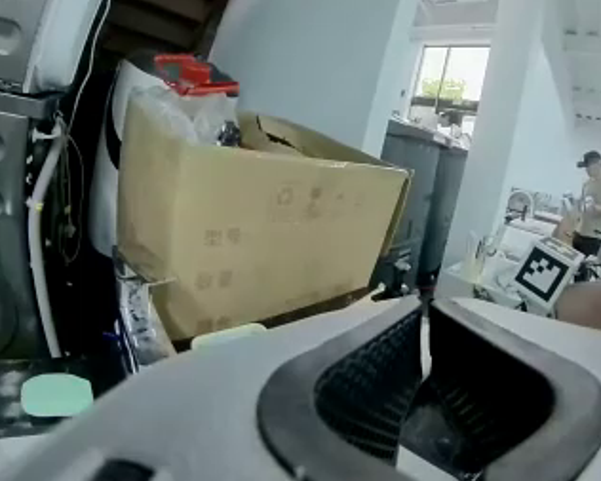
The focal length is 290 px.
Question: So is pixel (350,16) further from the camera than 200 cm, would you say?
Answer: no

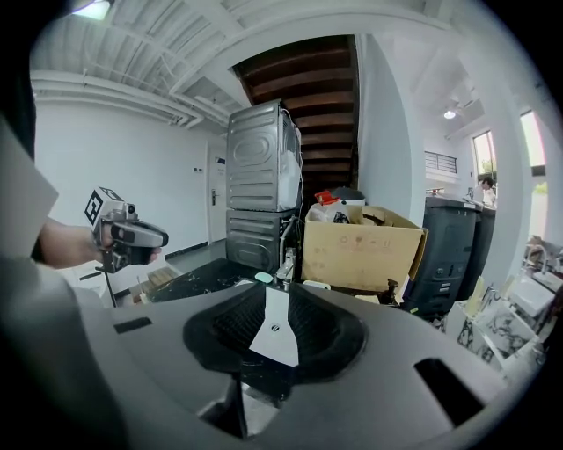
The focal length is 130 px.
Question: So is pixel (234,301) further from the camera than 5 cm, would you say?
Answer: yes

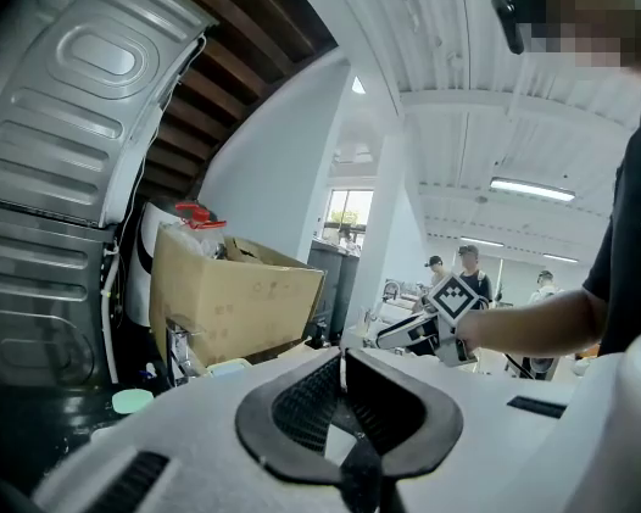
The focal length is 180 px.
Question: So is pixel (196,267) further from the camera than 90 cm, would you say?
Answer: no

